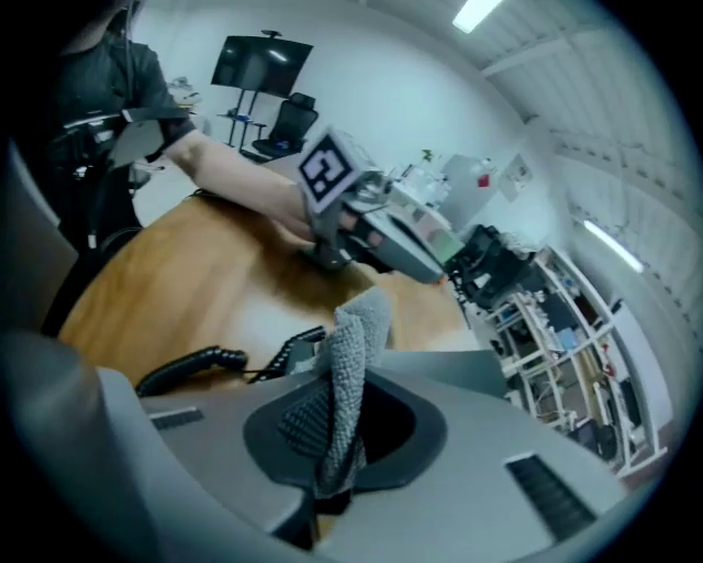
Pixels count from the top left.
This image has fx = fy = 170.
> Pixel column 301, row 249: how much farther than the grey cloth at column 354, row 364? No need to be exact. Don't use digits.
One hundred fifty-one millimetres
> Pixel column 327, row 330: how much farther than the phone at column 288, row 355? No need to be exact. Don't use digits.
Fifty-six millimetres
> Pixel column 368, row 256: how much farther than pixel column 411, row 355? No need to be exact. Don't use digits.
One hundred five millimetres
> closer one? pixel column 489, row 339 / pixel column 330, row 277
Pixel column 330, row 277
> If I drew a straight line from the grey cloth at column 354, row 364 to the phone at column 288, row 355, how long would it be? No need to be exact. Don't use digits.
Sixty-four millimetres
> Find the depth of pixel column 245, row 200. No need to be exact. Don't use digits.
One hundred ninety-six millimetres
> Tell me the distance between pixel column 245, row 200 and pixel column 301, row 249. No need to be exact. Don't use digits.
One hundred seven millimetres
